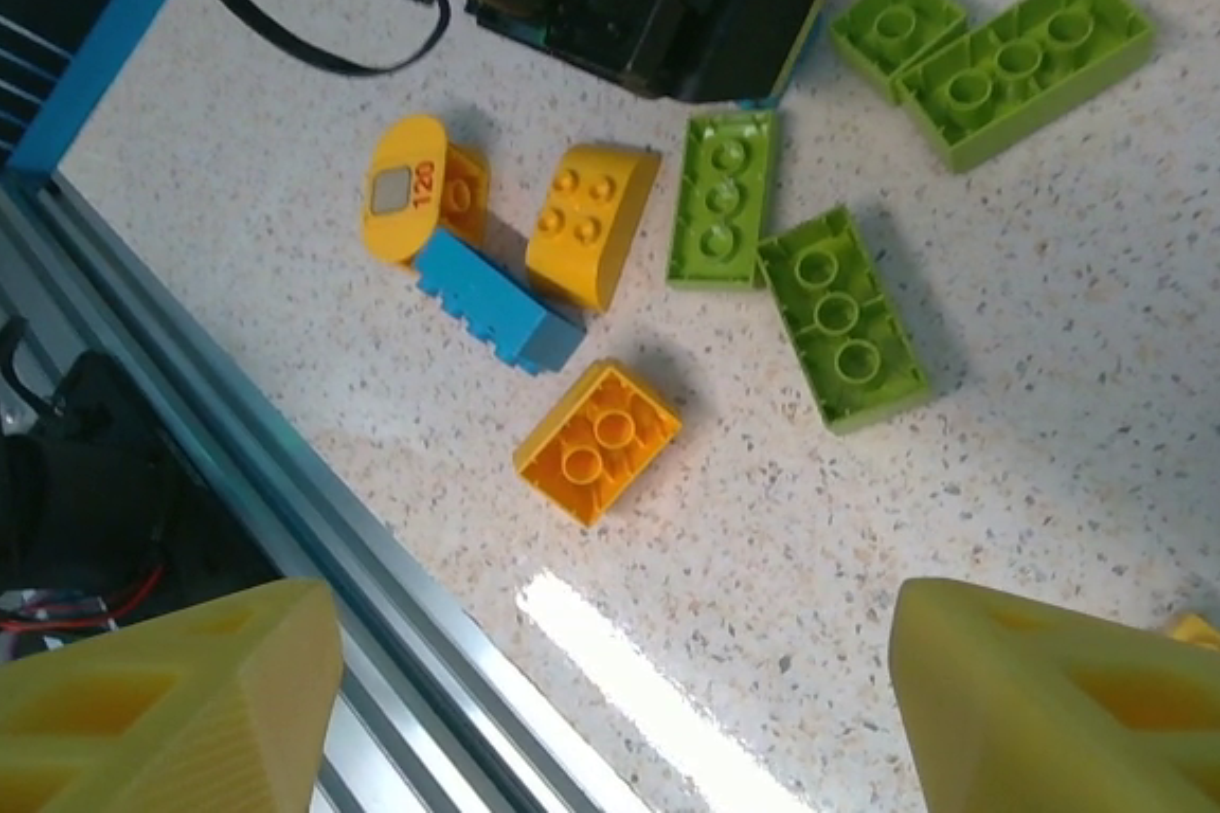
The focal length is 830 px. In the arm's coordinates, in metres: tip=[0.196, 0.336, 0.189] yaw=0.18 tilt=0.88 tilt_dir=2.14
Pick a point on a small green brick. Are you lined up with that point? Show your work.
Small green brick: at (854, 348)
Where the gripper would land if it went straight down: (864, 604)
Gap right in the image ≈ 0.007 m
Gap up in the image ≈ 0.073 m
Image right, in the arm's axes = (cos(yaw), sin(yaw)) = (cos(0.18), sin(0.18)) = (0.984, 0.179)
Image up, in the arm's axes = (-sin(yaw), cos(yaw)) = (-0.179, 0.984)
Move = gap right * image right + gap up * image up = 0.007 * (0.984, 0.179) + 0.073 * (-0.179, 0.984) = (-0.006, 0.073) m
Goal = tip + move = (0.196, 0.336) + (-0.006, 0.073) = (0.190, 0.409) m
Length of the move = sqrt((-0.006)^2 + 0.073^2) = 0.073 m
Lined up (within 0.02 m)? 0.073 >= 0.02, so no
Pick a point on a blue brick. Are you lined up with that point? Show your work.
Blue brick: at (500, 314)
Where the gripper would land if it went straight down: (864, 604)
Gap right in the image ≈ -0.109 m
Gap up in the image ≈ 0.098 m
Image right, in the arm's axes = (cos(yaw), sin(yaw)) = (cos(0.18), sin(0.18)) = (0.984, 0.179)
Image up, in the arm's axes = (-sin(yaw), cos(yaw)) = (-0.179, 0.984)
Move = gap right * image right + gap up * image up = -0.109 * (0.984, 0.179) + 0.098 * (-0.179, 0.984) = (-0.125, 0.077) m
Goal = tip + move = (0.196, 0.336) + (-0.125, 0.077) = (0.071, 0.413) m
Length of the move = sqrt((-0.125)^2 + 0.077^2) = 0.147 m
Lined up (within 0.02 m)? 0.147 >= 0.02, so no
